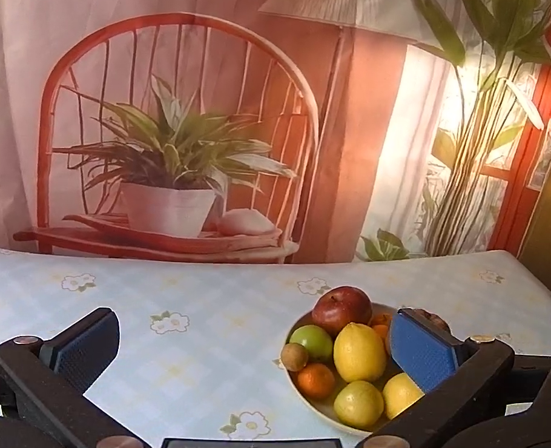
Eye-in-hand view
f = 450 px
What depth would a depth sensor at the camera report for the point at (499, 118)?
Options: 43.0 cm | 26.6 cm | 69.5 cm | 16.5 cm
69.5 cm
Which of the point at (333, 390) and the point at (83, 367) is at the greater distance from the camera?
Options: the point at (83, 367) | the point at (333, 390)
the point at (333, 390)
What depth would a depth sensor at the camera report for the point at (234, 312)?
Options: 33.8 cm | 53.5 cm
53.5 cm
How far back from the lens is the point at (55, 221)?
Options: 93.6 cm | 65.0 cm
65.0 cm
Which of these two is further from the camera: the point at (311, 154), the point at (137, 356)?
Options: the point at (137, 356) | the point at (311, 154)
the point at (311, 154)
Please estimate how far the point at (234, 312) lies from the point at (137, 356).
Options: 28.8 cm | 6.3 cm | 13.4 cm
13.4 cm
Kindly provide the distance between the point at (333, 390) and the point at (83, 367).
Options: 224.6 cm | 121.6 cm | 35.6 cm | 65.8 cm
35.6 cm
